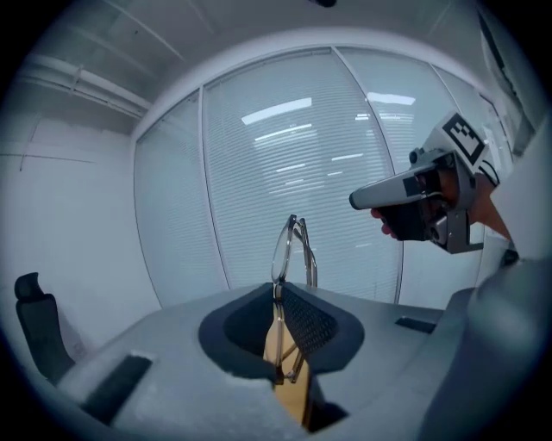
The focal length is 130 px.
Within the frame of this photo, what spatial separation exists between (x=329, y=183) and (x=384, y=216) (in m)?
0.536

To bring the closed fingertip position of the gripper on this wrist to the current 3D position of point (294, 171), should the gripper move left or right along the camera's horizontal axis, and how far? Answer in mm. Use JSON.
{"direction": "right", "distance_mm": 86}

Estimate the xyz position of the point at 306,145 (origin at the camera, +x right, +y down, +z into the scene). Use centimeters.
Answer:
(16.0, -39.5, 63.5)

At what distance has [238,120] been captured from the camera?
0.698 metres

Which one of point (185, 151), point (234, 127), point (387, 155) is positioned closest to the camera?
point (387, 155)

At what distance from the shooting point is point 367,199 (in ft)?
0.421

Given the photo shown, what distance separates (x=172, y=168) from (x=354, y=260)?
139.0 centimetres

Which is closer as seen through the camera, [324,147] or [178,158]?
[324,147]

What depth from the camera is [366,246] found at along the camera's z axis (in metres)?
0.611

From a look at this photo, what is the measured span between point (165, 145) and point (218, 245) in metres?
1.018

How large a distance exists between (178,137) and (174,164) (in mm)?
233

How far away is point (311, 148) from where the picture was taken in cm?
63.2

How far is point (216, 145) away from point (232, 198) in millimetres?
380

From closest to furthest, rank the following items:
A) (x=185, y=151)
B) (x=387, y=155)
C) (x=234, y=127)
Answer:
(x=387, y=155)
(x=234, y=127)
(x=185, y=151)

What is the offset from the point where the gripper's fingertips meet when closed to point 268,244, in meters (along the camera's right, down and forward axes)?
(-0.053, 0.090, 0.601)

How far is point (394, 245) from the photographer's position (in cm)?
57.5

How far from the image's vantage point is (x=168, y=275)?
35.89 inches

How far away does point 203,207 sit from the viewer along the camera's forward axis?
77.2cm

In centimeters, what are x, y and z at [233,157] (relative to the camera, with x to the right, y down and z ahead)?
(-26.1, -37.0, 71.9)

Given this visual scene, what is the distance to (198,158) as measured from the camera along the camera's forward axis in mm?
759

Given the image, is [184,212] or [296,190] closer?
[296,190]

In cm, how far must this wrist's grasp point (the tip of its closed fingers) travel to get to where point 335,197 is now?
61.5

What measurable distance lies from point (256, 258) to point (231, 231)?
0.221m

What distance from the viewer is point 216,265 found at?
0.778 metres

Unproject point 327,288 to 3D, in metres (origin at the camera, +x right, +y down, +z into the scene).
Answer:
(0.290, 0.406, 0.666)

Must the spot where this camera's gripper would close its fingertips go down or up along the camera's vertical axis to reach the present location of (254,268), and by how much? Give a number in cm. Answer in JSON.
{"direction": "down", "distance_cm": 24.4}

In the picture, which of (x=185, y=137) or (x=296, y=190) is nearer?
(x=296, y=190)
